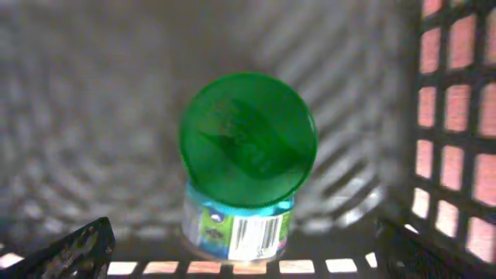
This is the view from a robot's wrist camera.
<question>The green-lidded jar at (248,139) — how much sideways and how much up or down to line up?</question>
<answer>right by 1mm and up by 19mm</answer>
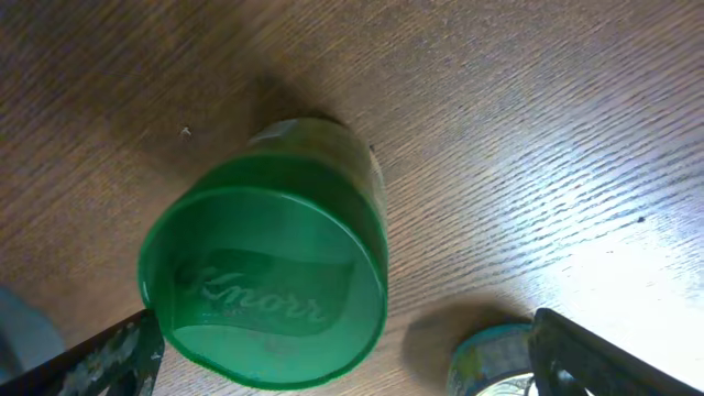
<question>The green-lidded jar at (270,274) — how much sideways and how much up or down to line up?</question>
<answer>left by 19mm and up by 17mm</answer>
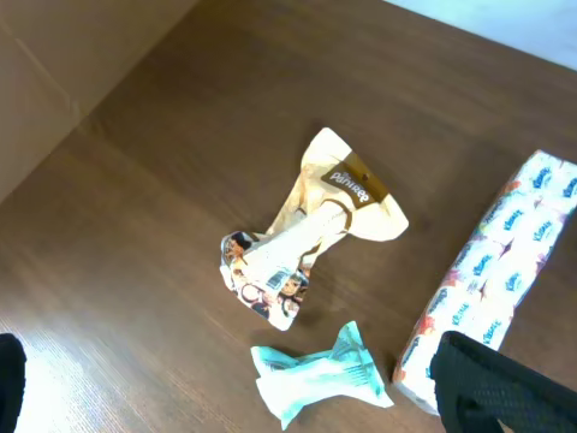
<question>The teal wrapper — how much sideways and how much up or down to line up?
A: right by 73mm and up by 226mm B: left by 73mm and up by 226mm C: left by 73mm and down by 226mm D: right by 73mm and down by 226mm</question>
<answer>D</answer>
